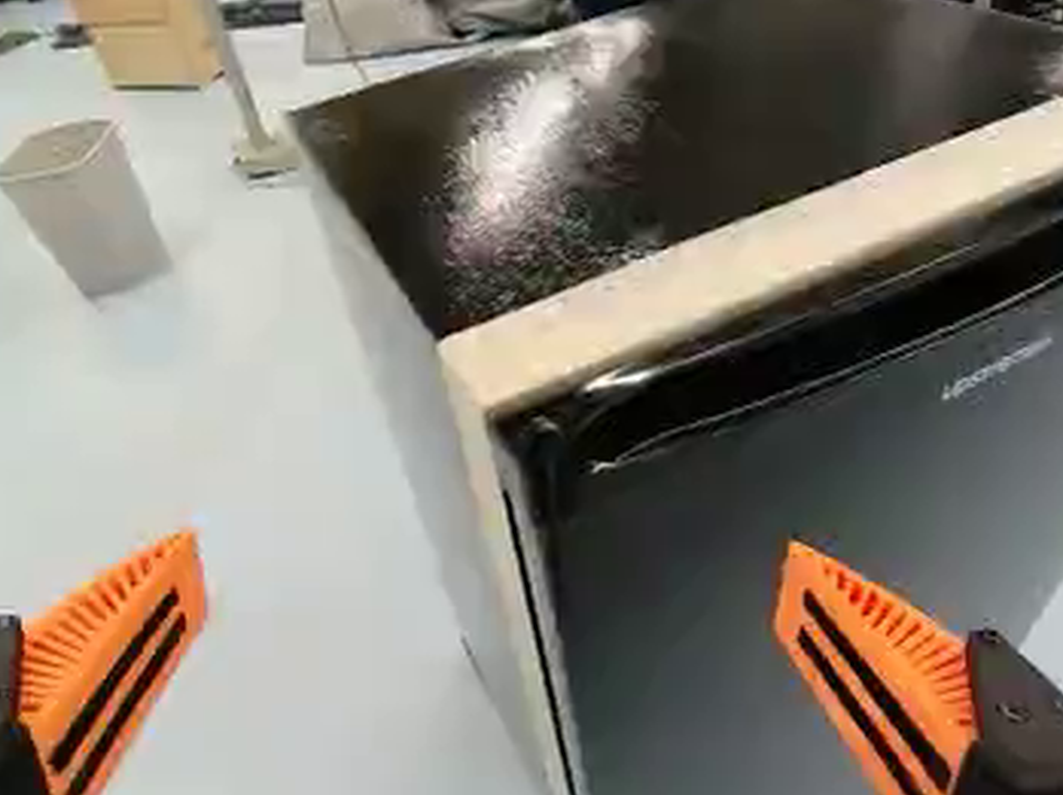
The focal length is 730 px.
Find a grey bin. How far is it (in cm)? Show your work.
Location: (68, 181)
Edge pixels: (47, 128), (110, 290)
Span in pixels = √((110 - 47)² + (290 - 128)²) = 174 px
Physical span ≈ 43.4 cm
Depth = focal length · physical span / span in pixels = 730 · 43.4 / 174 = 182.1 cm
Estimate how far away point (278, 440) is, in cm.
141.9
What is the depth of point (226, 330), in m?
1.727
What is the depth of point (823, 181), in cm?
35.3
